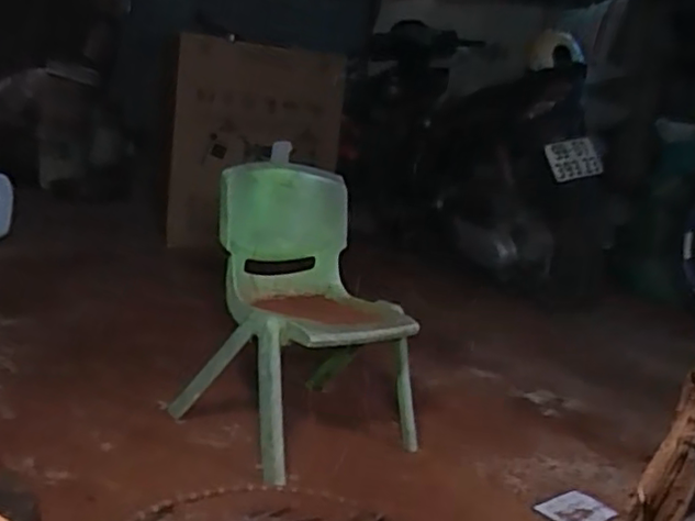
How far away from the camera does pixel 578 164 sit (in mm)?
2356

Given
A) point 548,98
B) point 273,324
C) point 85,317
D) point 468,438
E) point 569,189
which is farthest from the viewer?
point 569,189

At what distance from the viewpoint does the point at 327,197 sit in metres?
1.450

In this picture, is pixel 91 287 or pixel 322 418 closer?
pixel 322 418

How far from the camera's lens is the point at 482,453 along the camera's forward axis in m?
1.399

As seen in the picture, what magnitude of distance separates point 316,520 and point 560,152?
5.582ft

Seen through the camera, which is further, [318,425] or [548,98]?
[548,98]

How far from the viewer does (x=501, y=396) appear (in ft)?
6.053

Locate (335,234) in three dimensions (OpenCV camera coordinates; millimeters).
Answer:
(-25, -52, 1439)

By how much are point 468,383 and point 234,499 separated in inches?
34.58

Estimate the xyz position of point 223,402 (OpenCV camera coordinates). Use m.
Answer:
(-0.254, 0.291, 1.450)

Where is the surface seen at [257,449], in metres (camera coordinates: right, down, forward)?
(-0.165, 0.344, 1.296)

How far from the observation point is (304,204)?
1.440m

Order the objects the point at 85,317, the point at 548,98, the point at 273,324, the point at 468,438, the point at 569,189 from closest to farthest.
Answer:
the point at 273,324, the point at 468,438, the point at 85,317, the point at 548,98, the point at 569,189

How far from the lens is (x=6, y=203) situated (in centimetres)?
266.3

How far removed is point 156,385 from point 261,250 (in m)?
0.431

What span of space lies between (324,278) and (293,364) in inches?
9.98

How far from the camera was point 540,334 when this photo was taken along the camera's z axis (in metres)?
2.100

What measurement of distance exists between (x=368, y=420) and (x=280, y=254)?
413mm

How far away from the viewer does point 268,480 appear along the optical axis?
116.1cm

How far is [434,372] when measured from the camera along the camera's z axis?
72.79 inches

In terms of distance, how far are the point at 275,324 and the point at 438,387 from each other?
75.3cm

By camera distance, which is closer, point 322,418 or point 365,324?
point 365,324
